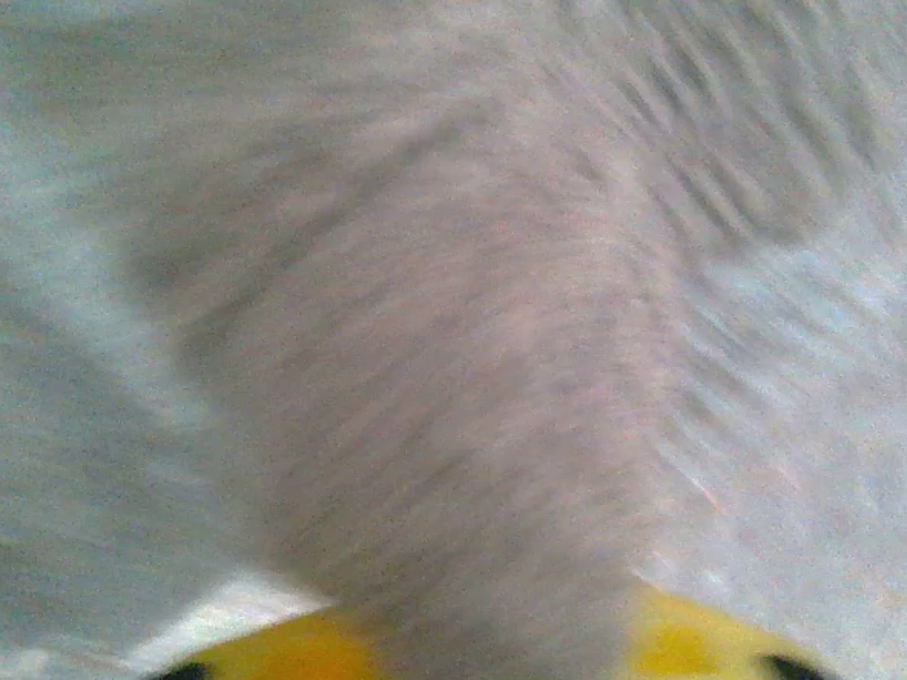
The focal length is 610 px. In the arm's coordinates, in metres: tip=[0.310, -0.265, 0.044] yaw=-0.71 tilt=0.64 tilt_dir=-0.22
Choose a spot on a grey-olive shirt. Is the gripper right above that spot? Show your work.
Grey-olive shirt: pixel (453, 429)
Going straight down, the gripper lands at: (399, 523)
Offset right in the image ~ -0.005 m (measured in the arm's xy plane; from this camera angle, the point appears right of the landing spot)
Offset up in the image ~ 0.027 m
Image right, in the arm's axes = (cos(yaw), sin(yaw)) = (cos(-0.71), sin(-0.71)) = (0.758, -0.652)
Image up, in the arm's axes = (-sin(yaw), cos(yaw)) = (0.652, 0.758)
Move = offset right * image right + offset up * image up = -0.005 * (0.758, -0.652) + 0.027 * (0.652, 0.758) = (0.014, 0.024) m
Target = tip + move = (0.310, -0.265) + (0.014, 0.024) = (0.324, -0.241) m
Length of the move = sqrt(0.014**2 + 0.024**2) = 0.028 m
Lined up (within 0.02 m)? 0.028 >= 0.02, so no
